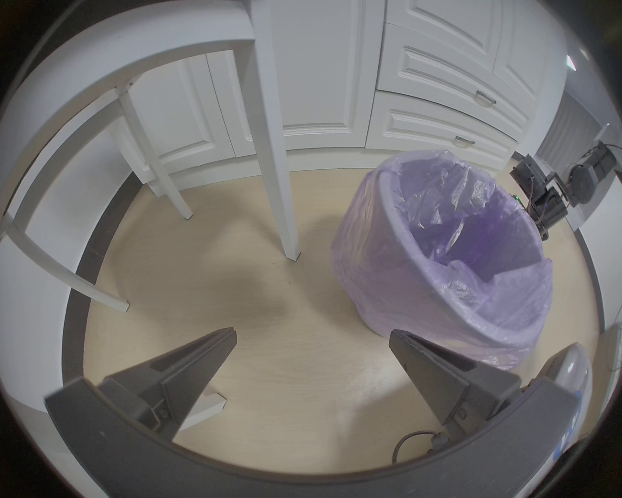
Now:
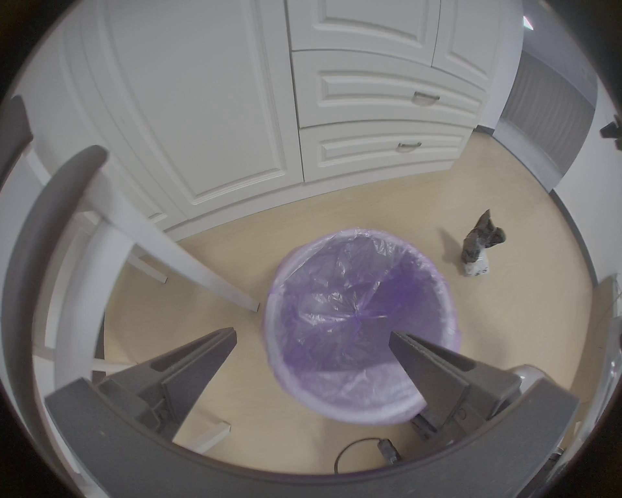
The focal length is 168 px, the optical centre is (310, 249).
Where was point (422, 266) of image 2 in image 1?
[510, 206]
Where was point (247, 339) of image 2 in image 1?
[278, 291]
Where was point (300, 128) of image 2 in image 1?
[377, 90]
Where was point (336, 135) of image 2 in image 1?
[405, 108]
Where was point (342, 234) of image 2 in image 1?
[442, 155]
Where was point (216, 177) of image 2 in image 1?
[282, 116]
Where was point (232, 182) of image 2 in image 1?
[296, 125]
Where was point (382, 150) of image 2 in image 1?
[440, 138]
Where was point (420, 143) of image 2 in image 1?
[474, 142]
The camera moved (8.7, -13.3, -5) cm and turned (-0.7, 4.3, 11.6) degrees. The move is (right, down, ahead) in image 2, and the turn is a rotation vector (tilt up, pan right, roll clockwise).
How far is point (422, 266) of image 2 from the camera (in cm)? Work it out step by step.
Same point in image 1: (510, 206)
Lens distortion: too large to triangulate
Depth ≈ 19.9 cm
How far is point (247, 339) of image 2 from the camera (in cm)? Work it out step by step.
Same point in image 1: (278, 291)
Lens distortion: too large to triangulate
Depth ≈ 37.9 cm
